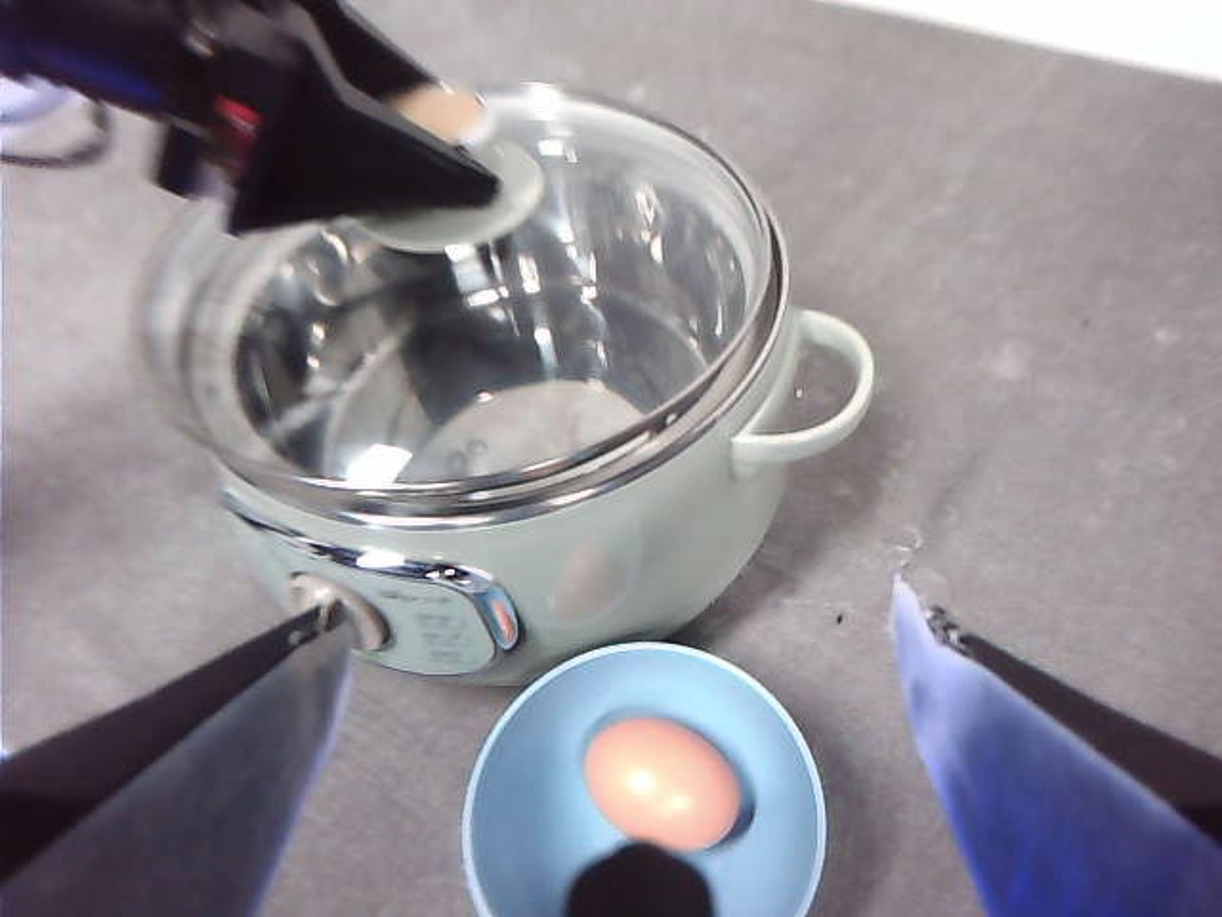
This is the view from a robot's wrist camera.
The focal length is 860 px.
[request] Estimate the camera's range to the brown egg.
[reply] 0.312m
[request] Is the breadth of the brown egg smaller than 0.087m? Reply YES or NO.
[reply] YES
